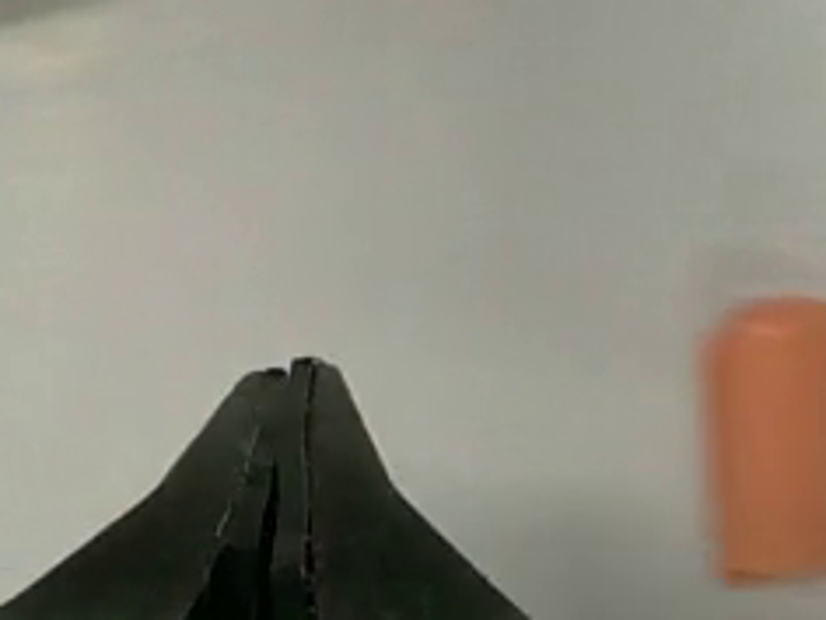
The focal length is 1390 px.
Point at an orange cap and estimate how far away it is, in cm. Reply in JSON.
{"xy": [778, 369], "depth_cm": 20.3}
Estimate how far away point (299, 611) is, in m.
0.083
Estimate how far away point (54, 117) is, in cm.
28.6
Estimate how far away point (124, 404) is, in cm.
27.7
